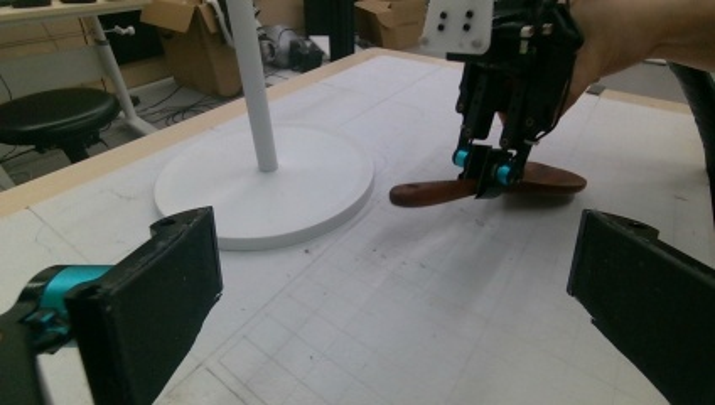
A string stretched from the spatula located at (x=430, y=193) to the spot at pixel (x=174, y=22) would measure 217 centimetres.
Comparing how far the spot at pixel (x=174, y=22) and the spatula located at (x=430, y=193) are from the camera, the nearer is the spatula located at (x=430, y=193).
Given the spot at pixel (x=5, y=286) and the spot at pixel (x=633, y=216), the farther one from the lens is the spot at pixel (x=633, y=216).
